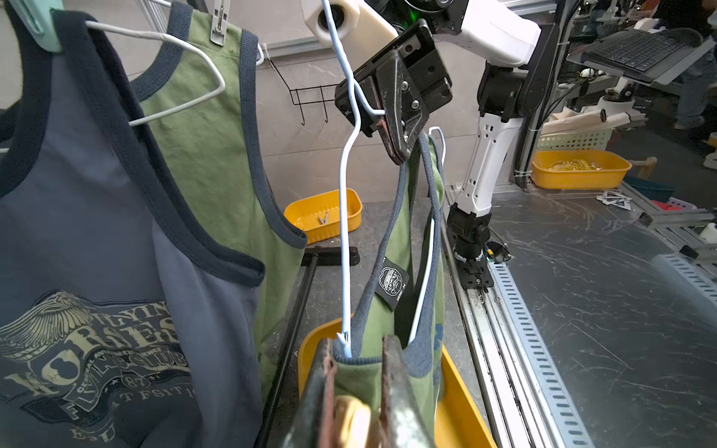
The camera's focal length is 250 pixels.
How should I move — left/right, up/down — so the gripper aims at the white clothespin at pixel (217,33)? Left 0.139 m and up 0.126 m.
Is the gripper going to be short of the white clothespin at pixel (217,33) even after moving 0.35 m in the direction it points? Reply YES or NO. NO.
